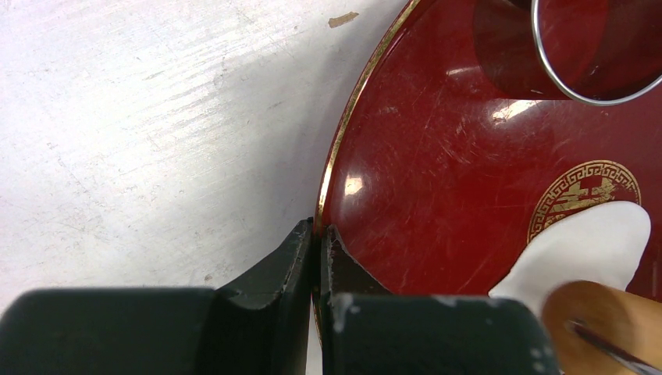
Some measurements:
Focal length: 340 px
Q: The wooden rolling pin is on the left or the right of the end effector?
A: right
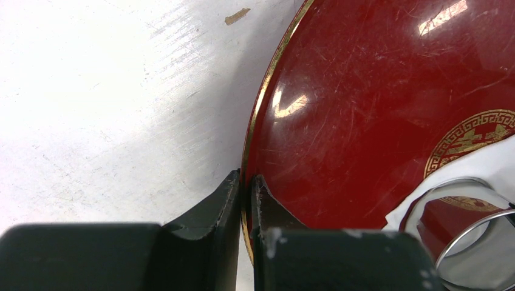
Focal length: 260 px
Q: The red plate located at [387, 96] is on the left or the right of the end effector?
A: right
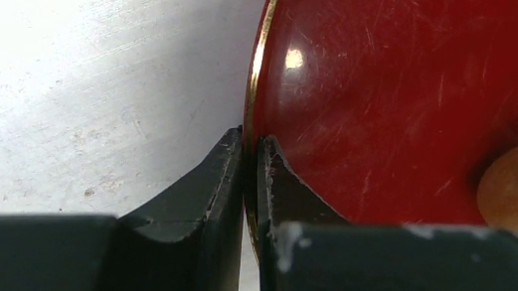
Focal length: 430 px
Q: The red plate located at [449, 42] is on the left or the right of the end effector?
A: right
